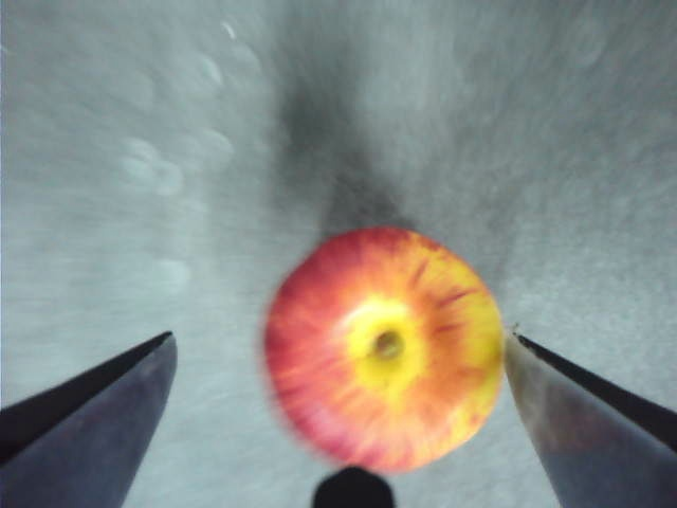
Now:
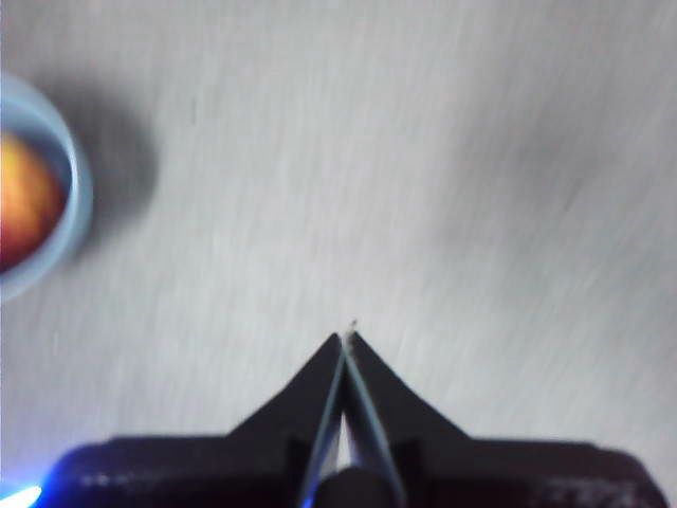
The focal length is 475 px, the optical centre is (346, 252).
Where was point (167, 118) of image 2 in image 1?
out of view
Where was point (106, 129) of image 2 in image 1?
out of view
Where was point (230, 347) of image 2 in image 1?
out of view
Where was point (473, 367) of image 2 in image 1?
out of view
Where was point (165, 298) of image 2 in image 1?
out of view
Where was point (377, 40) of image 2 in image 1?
[250, 357]
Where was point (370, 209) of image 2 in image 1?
out of view
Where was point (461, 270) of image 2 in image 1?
out of view
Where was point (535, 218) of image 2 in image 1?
out of view
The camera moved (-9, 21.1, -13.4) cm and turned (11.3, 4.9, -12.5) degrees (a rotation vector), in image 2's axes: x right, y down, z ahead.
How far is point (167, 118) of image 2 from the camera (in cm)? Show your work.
Same point in image 1: out of view, so can't triangulate
Depth by eye ≈ 30.8 cm
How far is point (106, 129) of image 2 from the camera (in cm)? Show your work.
Same point in image 1: out of view, so can't triangulate
Depth by eye ≈ 30.6 cm
